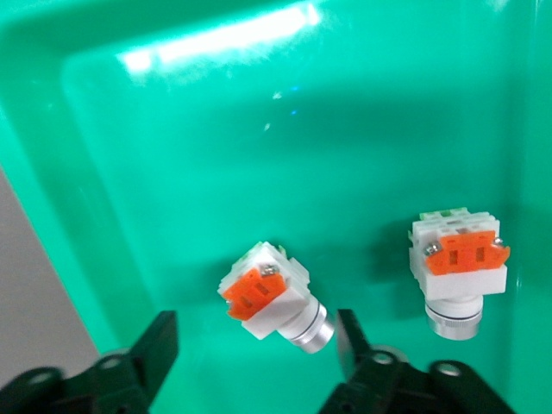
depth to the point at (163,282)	20.4 cm
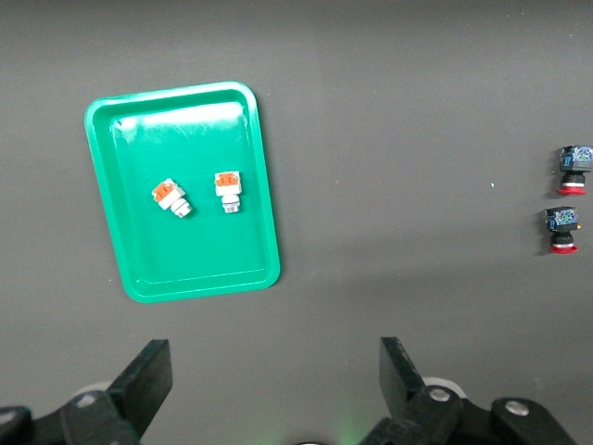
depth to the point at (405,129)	57.9 cm
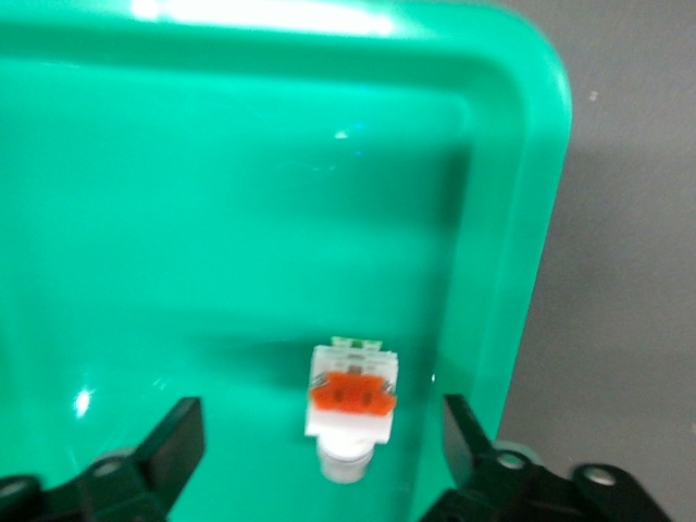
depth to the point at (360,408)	18.0 cm
